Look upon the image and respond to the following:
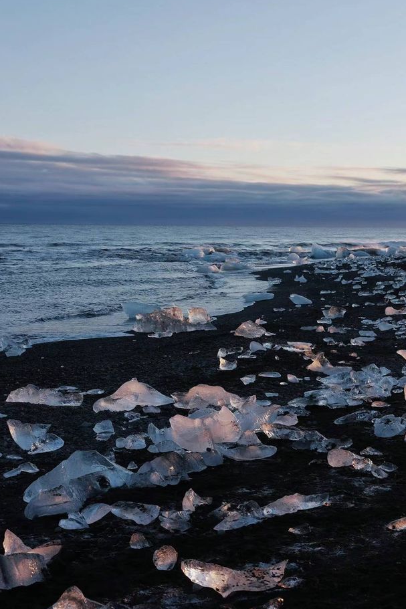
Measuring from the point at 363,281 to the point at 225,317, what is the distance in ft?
16.8

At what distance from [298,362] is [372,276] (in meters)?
8.72

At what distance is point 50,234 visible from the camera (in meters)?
40.7

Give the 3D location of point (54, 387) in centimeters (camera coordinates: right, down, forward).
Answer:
(-104, 58, 395)

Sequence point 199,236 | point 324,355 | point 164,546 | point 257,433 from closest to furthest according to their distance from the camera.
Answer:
point 164,546
point 257,433
point 324,355
point 199,236

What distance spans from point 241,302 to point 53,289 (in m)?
3.93

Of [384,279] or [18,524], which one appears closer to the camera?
[18,524]

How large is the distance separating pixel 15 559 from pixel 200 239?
1562 inches

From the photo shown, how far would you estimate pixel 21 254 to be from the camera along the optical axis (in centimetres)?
2237

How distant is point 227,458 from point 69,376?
206 cm

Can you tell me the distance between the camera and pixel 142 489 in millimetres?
2166

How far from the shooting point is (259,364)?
4364 mm

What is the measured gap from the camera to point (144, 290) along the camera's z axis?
11.8 meters

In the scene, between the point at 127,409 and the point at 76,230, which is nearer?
the point at 127,409

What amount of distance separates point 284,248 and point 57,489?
30.0 metres

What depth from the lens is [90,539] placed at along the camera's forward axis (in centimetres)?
174

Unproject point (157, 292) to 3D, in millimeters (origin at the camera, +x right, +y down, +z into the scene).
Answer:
(-926, -245, 11461)

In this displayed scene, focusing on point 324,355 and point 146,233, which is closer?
point 324,355

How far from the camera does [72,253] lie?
76.5 ft

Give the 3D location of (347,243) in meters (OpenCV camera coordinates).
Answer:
(9.32, -3.93, 36.30)

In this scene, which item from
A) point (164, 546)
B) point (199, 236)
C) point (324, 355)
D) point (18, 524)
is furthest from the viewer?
point (199, 236)

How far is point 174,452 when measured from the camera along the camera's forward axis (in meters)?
2.34

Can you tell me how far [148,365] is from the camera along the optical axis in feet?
14.9
